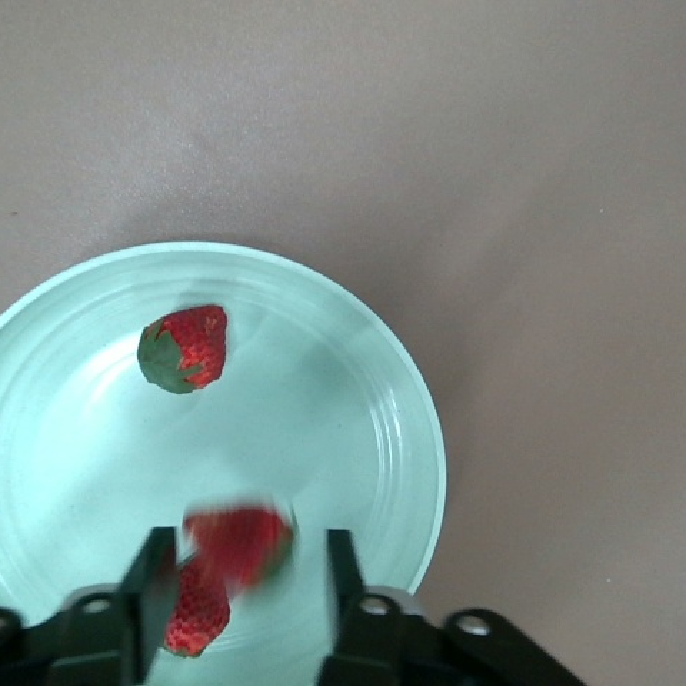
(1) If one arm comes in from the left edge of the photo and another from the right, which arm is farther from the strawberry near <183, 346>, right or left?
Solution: right
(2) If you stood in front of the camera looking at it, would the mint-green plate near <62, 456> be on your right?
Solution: yes
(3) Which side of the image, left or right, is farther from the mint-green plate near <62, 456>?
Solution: right
